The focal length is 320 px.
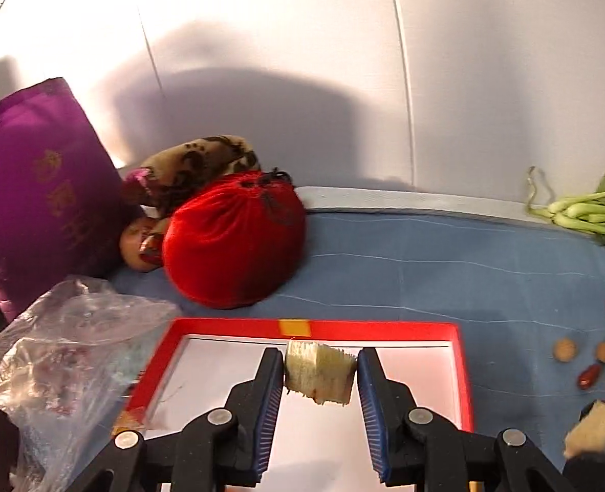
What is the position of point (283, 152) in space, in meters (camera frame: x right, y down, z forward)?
(-0.029, -0.142, 0.465)

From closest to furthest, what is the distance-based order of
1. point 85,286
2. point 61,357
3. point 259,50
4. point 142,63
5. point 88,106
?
1. point 61,357
2. point 85,286
3. point 259,50
4. point 142,63
5. point 88,106

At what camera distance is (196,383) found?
0.249 m

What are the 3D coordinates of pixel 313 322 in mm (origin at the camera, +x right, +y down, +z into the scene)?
(9, 61, 250)

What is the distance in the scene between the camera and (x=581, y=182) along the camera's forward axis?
306 millimetres

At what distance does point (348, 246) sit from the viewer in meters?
0.358

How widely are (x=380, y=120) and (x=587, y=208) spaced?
1.009 feet

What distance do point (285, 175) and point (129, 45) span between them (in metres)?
0.392

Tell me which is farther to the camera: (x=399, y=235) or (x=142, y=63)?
(x=142, y=63)

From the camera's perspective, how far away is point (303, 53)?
35.9 centimetres

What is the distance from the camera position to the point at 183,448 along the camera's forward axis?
5.9 cm

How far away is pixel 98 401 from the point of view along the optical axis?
0.222m

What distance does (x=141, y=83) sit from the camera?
1.489 ft

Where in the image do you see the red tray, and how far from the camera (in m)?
(463, 375), 0.181 m

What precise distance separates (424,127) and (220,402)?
1.271 feet

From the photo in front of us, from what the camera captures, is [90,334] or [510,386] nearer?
[510,386]

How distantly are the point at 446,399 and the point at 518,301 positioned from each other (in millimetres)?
130

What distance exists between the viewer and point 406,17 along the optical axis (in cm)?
28.7
